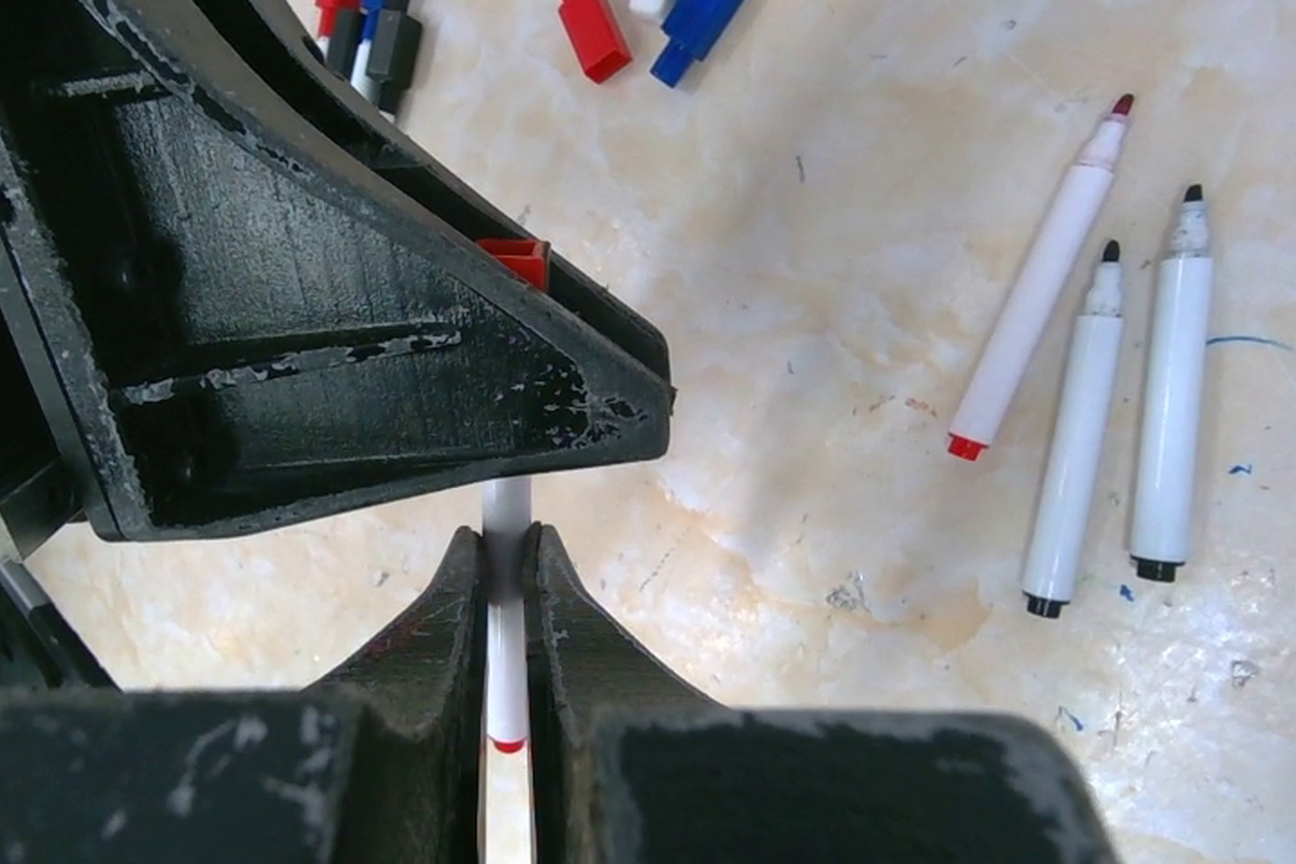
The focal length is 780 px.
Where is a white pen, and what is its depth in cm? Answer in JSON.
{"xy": [1057, 544], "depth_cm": 18.2}
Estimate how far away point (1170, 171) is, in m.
0.172
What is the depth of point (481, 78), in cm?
26.6
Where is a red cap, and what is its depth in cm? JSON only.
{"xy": [589, 35], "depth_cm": 23.3}
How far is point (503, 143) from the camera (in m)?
0.263
